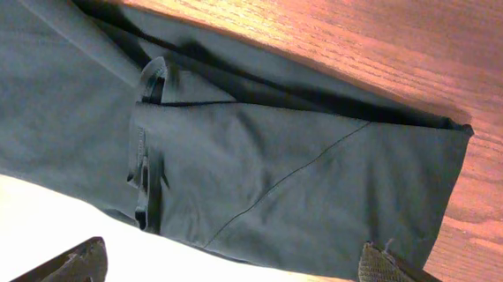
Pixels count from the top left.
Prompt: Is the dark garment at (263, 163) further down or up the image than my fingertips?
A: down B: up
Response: B

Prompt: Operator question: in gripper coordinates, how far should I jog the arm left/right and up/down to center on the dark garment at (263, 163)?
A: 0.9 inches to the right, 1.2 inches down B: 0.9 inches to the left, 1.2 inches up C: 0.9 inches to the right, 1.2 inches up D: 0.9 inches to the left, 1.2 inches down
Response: A

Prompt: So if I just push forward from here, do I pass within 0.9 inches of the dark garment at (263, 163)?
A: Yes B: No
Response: B

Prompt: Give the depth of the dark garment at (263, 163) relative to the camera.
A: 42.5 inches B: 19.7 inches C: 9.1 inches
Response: C

